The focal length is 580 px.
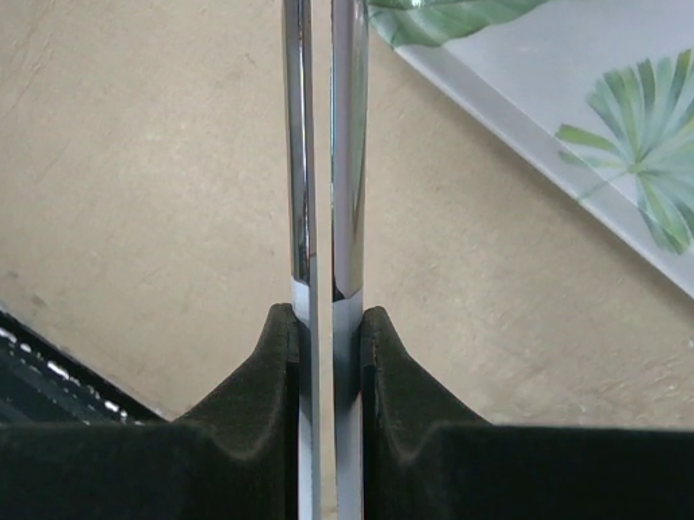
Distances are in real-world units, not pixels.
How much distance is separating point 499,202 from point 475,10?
7.3 cm

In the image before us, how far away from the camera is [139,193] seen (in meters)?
0.271

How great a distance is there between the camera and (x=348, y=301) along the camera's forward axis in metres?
0.133

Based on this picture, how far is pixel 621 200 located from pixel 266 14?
0.155m

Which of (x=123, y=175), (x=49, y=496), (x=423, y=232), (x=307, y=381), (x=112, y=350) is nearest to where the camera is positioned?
(x=49, y=496)

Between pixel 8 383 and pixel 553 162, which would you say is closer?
pixel 553 162

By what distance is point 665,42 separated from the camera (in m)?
0.197

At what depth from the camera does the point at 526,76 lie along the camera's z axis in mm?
212

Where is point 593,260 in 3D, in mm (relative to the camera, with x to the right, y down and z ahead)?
(97, 0, 229)

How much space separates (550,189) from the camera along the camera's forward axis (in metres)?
0.225

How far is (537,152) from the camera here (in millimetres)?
206

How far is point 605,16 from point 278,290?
17.0cm

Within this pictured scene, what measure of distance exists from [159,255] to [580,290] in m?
0.189

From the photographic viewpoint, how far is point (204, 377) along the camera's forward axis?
29.1 centimetres

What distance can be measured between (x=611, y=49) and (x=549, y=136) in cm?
3.5

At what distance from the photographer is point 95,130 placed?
0.879 ft

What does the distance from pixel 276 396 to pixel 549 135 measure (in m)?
0.167

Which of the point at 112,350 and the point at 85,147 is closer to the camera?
the point at 85,147

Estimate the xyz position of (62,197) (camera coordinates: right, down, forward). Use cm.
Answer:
(-14.0, -3.1, 28.3)

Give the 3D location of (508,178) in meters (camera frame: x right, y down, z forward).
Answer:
(0.063, -0.032, 0.228)

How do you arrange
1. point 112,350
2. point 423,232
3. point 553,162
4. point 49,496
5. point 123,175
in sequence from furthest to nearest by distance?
point 112,350
point 123,175
point 423,232
point 553,162
point 49,496

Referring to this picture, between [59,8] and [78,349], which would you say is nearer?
[59,8]

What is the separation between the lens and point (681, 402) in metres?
0.235
